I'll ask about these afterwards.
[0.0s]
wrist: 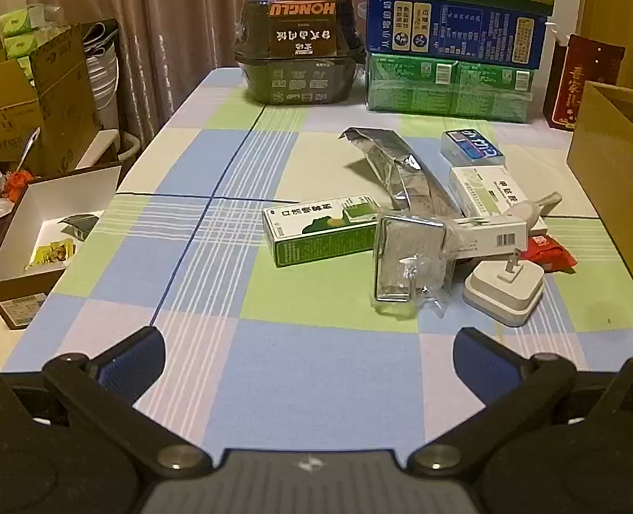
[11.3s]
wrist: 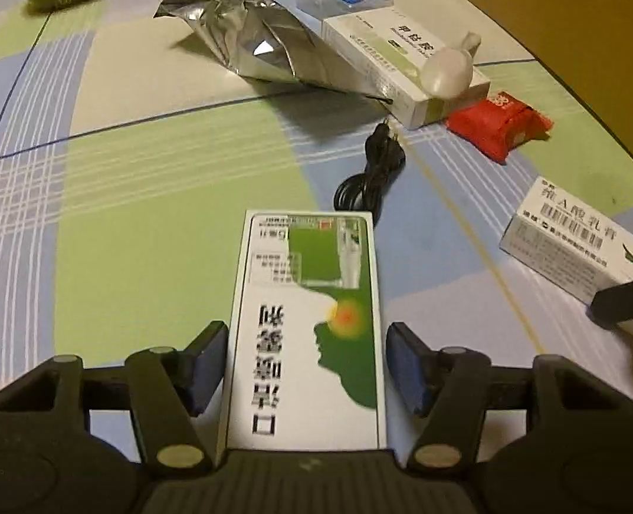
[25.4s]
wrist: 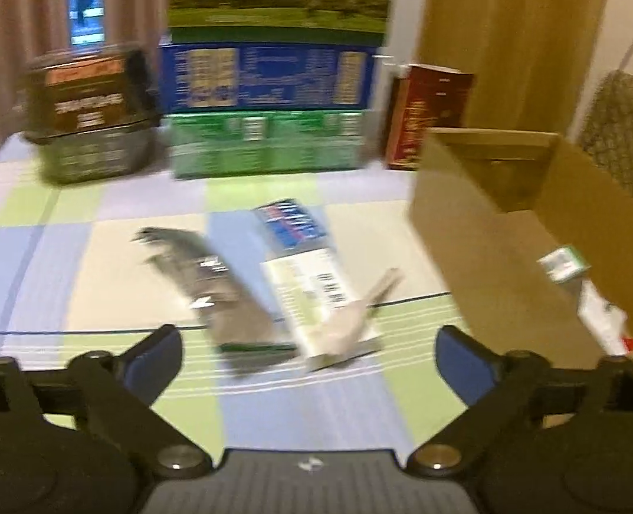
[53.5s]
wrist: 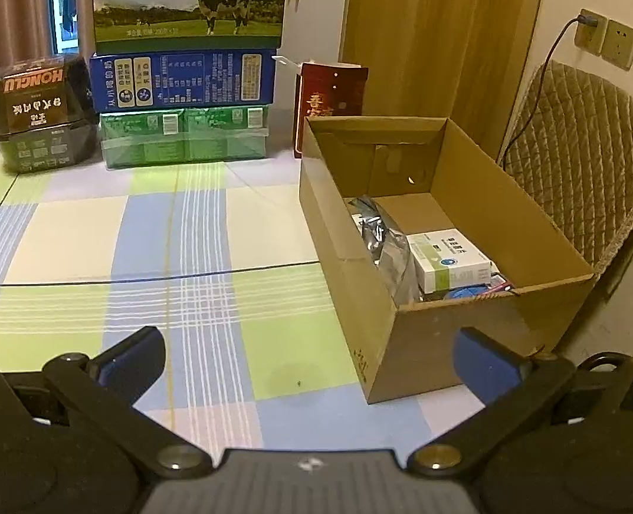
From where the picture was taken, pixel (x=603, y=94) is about 704 millimeters away.
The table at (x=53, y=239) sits 509 millimeters from the camera.
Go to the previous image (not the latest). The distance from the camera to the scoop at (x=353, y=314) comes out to 394 millimeters.
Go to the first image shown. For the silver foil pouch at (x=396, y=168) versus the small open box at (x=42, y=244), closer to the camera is the silver foil pouch.
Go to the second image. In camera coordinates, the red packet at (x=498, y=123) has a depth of 251 millimeters.
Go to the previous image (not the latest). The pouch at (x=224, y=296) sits 361 millimeters from the camera.
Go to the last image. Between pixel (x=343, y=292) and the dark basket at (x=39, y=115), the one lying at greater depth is the dark basket at (x=39, y=115).
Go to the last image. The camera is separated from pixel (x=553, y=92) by 826 millimeters.
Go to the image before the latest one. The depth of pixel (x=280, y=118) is 547 millimeters.
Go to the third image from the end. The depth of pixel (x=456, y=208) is 236 millimeters.
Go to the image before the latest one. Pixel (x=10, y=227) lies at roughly 460 millimeters from the camera.
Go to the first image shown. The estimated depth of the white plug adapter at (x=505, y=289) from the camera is 342 millimeters.
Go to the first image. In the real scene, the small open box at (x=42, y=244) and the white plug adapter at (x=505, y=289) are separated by 881 millimeters, point to point.
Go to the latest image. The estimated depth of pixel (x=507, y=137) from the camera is 1051 millimeters.
